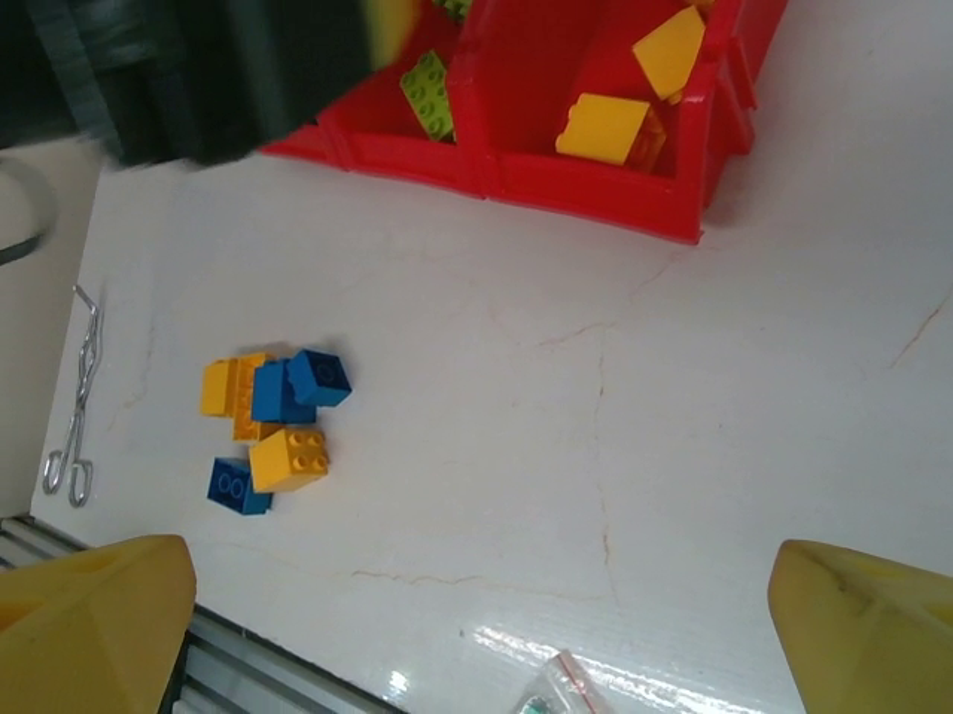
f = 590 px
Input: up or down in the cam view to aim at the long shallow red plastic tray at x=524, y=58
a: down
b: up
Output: b: up
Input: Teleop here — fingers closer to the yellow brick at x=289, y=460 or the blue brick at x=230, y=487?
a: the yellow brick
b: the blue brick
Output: a: the yellow brick
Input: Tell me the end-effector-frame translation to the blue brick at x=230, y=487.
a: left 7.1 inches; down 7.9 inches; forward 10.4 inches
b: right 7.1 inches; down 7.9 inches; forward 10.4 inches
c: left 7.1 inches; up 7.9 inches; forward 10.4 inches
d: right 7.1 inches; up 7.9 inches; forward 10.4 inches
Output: a: left 7.1 inches; down 7.9 inches; forward 10.4 inches
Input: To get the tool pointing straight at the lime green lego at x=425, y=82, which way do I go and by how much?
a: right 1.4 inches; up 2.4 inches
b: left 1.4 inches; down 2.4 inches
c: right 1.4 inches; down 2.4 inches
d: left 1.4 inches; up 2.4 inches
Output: d: left 1.4 inches; up 2.4 inches
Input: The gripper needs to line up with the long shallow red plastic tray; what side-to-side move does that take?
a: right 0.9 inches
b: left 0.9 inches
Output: a: right 0.9 inches
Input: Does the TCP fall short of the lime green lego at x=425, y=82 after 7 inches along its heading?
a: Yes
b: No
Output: a: Yes
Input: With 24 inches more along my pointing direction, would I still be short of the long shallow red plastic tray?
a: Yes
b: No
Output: b: No
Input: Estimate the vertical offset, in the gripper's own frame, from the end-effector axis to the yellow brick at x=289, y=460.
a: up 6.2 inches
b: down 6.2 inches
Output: b: down 6.2 inches
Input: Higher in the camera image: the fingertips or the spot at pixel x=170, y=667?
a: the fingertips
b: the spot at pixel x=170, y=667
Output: a: the fingertips
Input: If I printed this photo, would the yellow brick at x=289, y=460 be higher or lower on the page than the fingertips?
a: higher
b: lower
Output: a: higher
